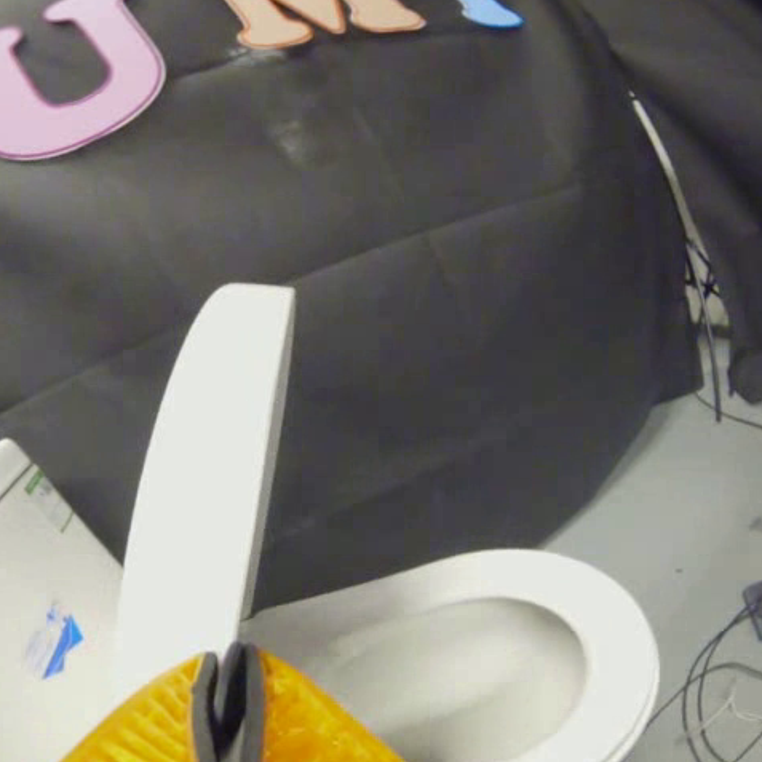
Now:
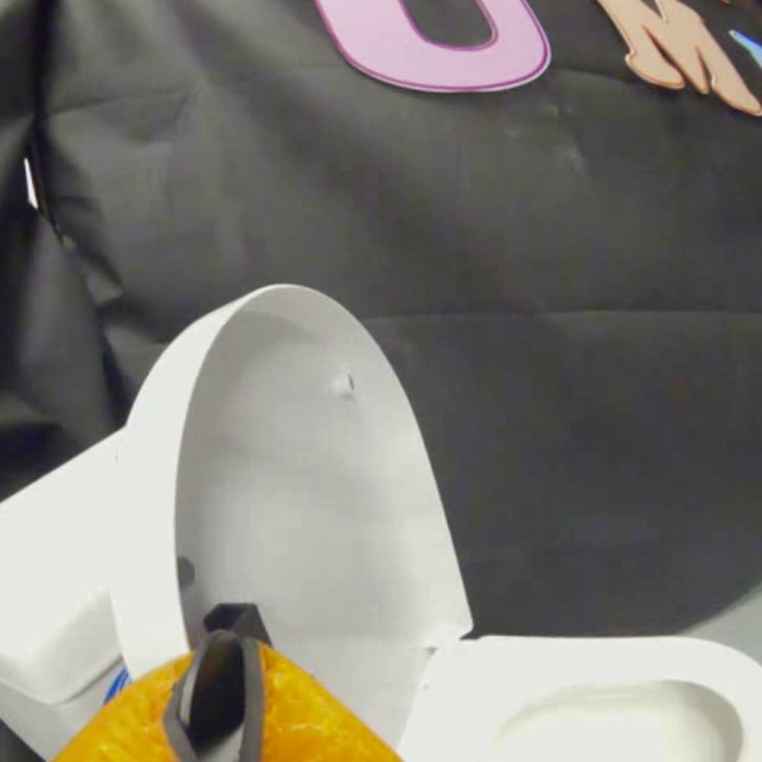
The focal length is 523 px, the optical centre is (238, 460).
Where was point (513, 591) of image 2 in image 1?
[339, 567]
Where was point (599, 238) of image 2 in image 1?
[260, 225]
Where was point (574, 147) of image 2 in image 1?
[212, 146]
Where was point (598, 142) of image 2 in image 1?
[233, 135]
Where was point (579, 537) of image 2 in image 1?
[374, 498]
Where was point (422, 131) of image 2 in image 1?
[65, 195]
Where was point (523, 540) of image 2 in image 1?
[317, 519]
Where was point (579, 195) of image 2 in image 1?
[225, 194]
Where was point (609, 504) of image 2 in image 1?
[387, 458]
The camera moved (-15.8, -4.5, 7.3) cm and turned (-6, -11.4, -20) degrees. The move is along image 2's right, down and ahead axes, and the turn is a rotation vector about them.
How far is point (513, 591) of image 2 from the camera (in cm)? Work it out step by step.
Same point in image 1: (339, 567)
Lens distortion: too large to triangulate
Depth: about 65.5 cm
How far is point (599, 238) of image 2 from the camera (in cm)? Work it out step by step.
Same point in image 1: (260, 225)
Lens distortion: too large to triangulate
Depth: about 43.7 cm
